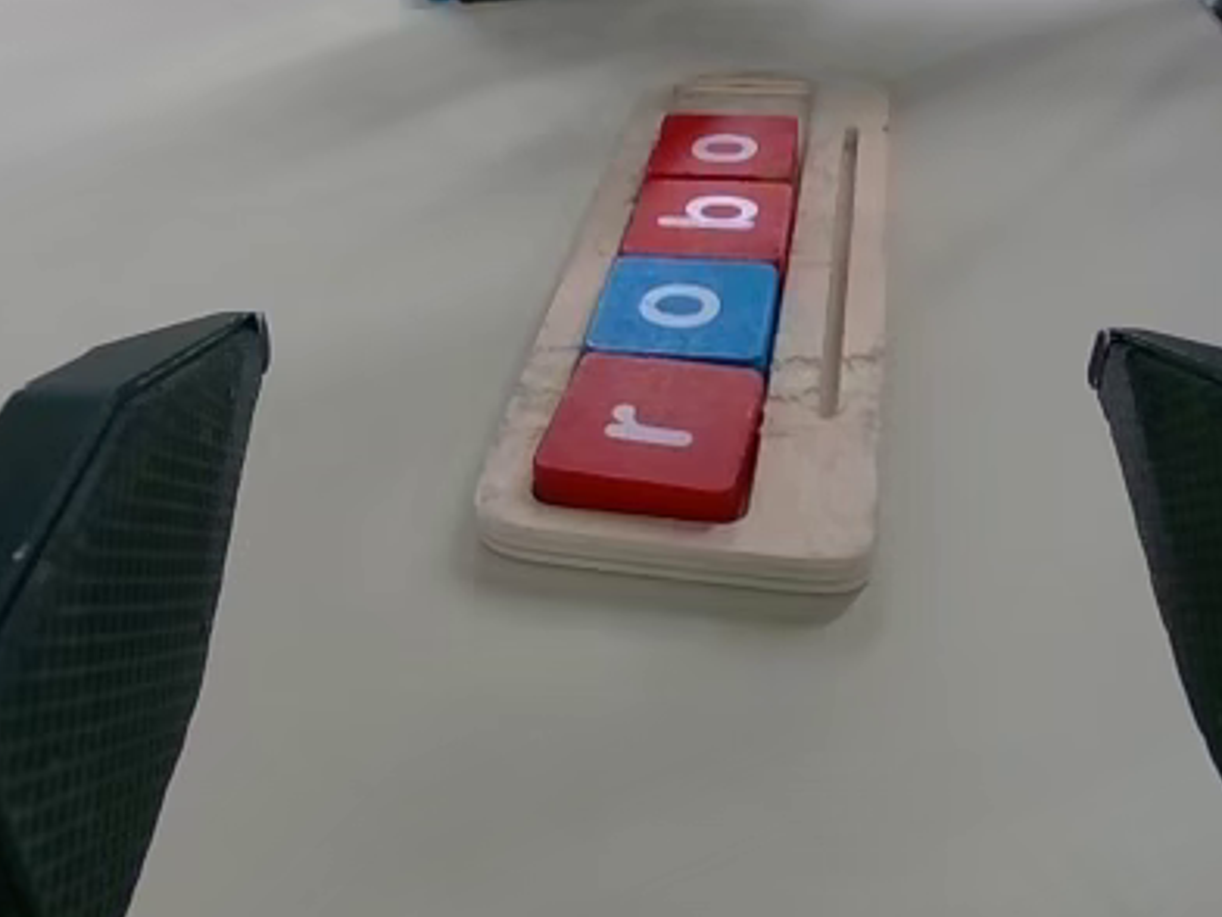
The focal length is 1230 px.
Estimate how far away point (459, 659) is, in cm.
17.4
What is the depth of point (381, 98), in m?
0.337
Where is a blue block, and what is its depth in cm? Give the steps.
Position in the image: (665, 307)
Edges: (604, 299), (774, 318)
Apparent size = sqrt((774 - 604)**2 + (318 - 299)**2) = 171 px
Physical size ~ 3.2 cm
Depth = focal length * physical size / apparent size = 1230 * 3.2 / 171 = 23.0 cm
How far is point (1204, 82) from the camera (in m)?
0.314
